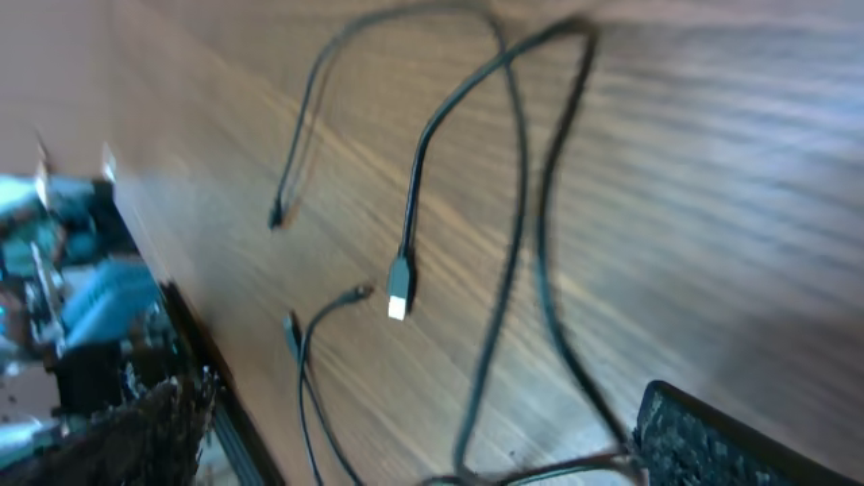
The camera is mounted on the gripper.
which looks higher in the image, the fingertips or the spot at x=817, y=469 the fingertips
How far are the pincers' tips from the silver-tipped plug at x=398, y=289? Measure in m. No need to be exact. 0.19
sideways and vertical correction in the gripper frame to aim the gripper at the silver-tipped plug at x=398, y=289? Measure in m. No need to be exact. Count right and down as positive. (-0.02, 0.08)
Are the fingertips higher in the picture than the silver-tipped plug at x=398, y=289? no
